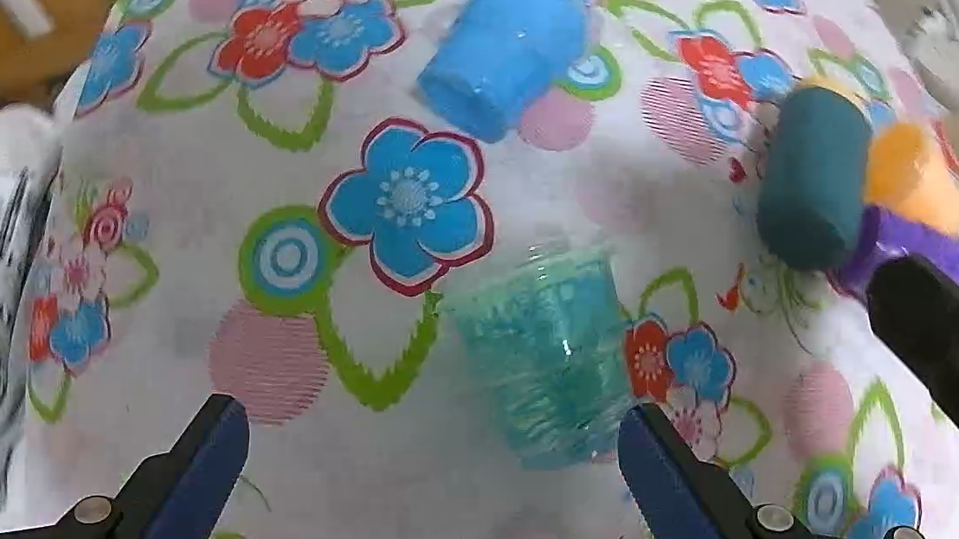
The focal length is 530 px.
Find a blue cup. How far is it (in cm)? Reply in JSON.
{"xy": [512, 42], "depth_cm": 23.5}
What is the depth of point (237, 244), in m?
0.256
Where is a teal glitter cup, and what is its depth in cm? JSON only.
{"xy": [542, 327], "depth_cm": 17.9}
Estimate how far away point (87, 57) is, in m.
0.598
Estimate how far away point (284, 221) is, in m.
0.261
